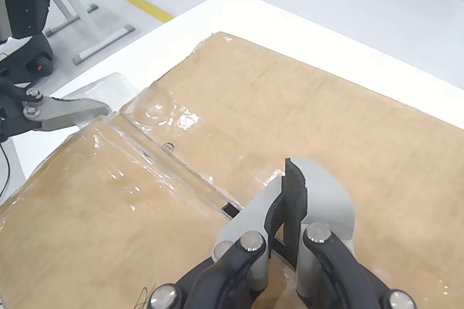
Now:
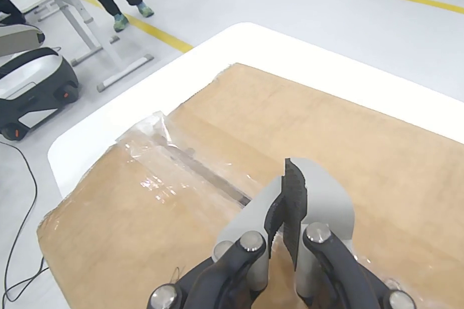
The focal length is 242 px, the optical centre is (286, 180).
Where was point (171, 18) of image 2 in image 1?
out of view
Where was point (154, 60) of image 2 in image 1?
[135, 32]
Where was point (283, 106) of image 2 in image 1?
[274, 86]
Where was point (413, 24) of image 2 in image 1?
[410, 7]
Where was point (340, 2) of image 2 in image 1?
out of view
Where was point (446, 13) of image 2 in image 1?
out of view
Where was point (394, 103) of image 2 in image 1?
[393, 89]
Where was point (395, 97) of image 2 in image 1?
[395, 82]
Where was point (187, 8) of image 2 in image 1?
out of view
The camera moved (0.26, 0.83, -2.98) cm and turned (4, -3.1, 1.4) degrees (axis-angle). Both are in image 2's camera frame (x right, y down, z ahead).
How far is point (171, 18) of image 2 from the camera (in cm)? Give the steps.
Same point in image 1: out of view, so can't triangulate
Estimated depth ≈ 220.9 cm
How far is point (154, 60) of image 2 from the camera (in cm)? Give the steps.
Same point in image 1: (135, 32)
Lens distortion: too large to triangulate
Estimated depth ≈ 183.6 cm
